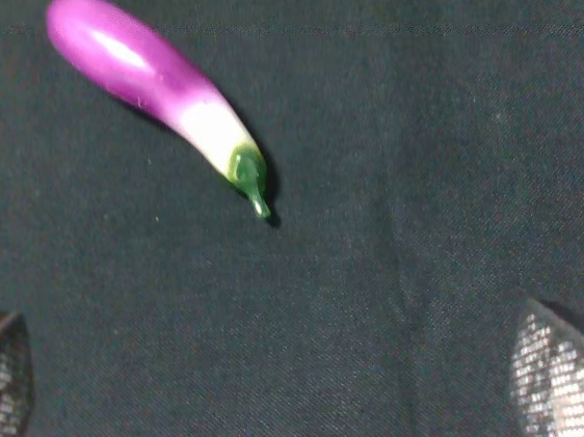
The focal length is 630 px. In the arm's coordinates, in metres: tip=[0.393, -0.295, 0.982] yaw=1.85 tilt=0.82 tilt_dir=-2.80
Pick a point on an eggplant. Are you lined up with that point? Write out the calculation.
Eggplant: pixel (143, 67)
Going straight down, the gripper lands at: (273, 429)
Error right in the image ≈ -0.071 m
Error up in the image ≈ 0.195 m
Image right, in the arm's axes = (cos(yaw), sin(yaw)) = (cos(1.85), sin(1.85)) = (-0.276, 0.961)
Image up, in the arm's axes = (-sin(yaw), cos(yaw)) = (-0.961, -0.276)
Move = error right × image right + error up × image up = -0.071 × (-0.276, 0.961) + 0.195 × (-0.961, -0.276) = (-0.168, -0.122) m
Target = tip + move = (0.393, -0.295) + (-0.168, -0.122) = (0.225, -0.417) m
Length of the move = √((-0.168)² + (-0.122)²) = 0.208 m
Lined up (within 0.02 m)? 0.208 ≥ 0.02, so no
